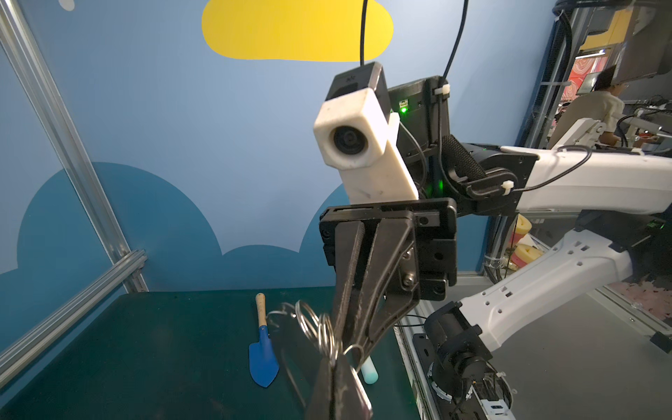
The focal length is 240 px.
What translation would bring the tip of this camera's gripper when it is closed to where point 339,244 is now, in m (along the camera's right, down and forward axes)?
(0.007, -0.044, 0.066)

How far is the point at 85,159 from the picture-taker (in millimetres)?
520

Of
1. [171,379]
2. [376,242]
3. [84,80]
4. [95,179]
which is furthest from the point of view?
[95,179]

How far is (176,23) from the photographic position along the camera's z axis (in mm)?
436

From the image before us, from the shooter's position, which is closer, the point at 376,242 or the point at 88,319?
the point at 376,242

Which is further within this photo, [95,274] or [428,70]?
[95,274]

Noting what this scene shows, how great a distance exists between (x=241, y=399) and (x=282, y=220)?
1.180 ft

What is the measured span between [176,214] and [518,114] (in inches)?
32.64

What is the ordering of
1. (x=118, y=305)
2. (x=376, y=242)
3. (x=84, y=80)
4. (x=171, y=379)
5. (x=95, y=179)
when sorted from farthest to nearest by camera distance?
(x=118, y=305) → (x=95, y=179) → (x=84, y=80) → (x=171, y=379) → (x=376, y=242)

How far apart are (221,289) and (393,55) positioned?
0.685m

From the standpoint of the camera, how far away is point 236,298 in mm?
616

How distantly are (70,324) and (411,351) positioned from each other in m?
0.668

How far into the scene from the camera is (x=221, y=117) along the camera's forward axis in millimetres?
503

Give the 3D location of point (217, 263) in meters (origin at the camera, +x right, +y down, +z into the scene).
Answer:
(-0.312, 0.077, 0.650)

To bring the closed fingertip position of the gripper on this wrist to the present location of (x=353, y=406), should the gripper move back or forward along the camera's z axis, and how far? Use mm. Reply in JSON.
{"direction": "back", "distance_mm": 26}

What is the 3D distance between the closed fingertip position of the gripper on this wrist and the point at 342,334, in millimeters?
28

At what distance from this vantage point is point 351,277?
141 millimetres

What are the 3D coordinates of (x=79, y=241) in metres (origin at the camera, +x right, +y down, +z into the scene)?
(-0.558, 0.012, 0.523)

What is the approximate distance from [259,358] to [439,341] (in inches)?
13.16

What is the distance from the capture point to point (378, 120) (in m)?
0.126

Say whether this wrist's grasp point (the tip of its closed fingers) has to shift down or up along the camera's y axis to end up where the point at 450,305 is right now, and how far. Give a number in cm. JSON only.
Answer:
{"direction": "down", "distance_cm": 5.8}

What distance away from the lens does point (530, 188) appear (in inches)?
9.22

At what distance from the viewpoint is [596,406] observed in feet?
1.325

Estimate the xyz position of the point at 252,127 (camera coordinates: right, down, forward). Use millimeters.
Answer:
(-170, -216, 514)

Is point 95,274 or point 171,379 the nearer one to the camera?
point 171,379

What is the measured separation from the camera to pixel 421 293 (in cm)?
17.8

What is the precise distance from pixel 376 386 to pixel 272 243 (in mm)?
392
